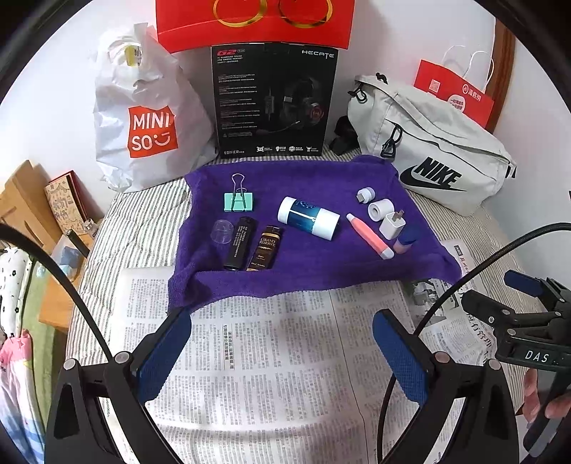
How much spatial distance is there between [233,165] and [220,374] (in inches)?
11.71

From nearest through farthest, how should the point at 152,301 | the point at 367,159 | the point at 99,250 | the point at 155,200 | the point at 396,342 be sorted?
the point at 396,342 < the point at 152,301 < the point at 99,250 < the point at 155,200 < the point at 367,159

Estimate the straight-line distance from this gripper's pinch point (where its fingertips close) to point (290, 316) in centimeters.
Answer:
10.6

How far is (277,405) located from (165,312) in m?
0.158

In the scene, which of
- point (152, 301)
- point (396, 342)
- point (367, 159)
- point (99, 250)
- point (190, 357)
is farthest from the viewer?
point (367, 159)

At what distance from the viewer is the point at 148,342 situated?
0.071 meters

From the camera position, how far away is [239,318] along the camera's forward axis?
224 mm

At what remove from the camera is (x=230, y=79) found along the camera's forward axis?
277 mm

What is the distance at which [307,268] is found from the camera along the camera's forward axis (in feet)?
0.732

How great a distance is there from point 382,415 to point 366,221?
263 mm

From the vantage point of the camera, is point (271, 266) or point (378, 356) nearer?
point (378, 356)

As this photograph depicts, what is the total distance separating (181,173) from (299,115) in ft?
0.796

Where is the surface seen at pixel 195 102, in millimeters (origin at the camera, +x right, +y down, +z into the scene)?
(-138, -233, 274)

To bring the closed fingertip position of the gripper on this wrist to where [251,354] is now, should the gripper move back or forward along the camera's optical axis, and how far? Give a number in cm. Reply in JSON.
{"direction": "forward", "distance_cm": 7.0}

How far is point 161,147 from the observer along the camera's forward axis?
28.2 cm

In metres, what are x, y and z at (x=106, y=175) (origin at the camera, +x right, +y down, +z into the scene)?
(-0.345, -0.142, 0.310)

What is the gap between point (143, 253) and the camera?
0.884ft

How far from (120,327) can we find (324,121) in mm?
468

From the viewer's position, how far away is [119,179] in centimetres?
31.4

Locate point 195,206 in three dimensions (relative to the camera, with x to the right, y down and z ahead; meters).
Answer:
(-0.116, -0.056, 0.275)

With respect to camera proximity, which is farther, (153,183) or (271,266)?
(153,183)

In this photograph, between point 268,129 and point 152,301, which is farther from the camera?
point 268,129

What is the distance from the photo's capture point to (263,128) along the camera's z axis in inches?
14.40

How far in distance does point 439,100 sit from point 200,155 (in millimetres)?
485

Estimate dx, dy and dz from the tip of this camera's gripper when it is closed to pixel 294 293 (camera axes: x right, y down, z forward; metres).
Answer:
(0.015, 0.017, 0.114)

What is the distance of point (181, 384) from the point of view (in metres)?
0.172

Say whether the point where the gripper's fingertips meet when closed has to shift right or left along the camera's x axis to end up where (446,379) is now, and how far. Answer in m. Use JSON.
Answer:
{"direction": "right", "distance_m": 0.057}
